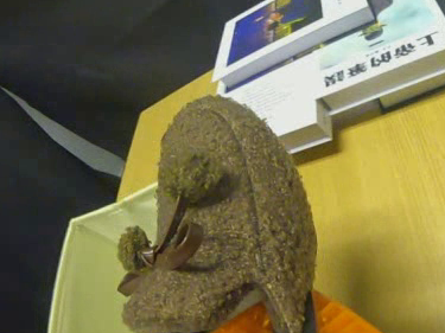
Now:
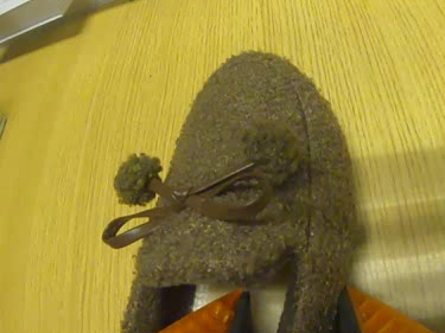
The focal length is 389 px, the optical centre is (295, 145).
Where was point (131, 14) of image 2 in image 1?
[394, 130]
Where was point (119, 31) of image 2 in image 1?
[392, 148]
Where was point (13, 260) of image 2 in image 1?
out of view
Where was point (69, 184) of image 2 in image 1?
[421, 295]
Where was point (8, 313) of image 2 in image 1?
out of view
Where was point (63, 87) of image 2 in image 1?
[360, 206]
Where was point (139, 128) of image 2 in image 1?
out of view
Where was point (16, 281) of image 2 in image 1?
out of view
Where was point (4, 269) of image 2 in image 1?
out of view
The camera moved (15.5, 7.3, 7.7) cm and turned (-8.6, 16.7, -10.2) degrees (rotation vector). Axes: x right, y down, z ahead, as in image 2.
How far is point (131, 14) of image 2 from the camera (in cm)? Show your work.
In image 1: (394, 130)
Lens distortion: too large to triangulate
Depth by eye ~ 33.1 cm
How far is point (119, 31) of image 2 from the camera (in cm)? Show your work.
In image 1: (392, 148)
Lens distortion: too large to triangulate
Depth by eye ~ 32.2 cm
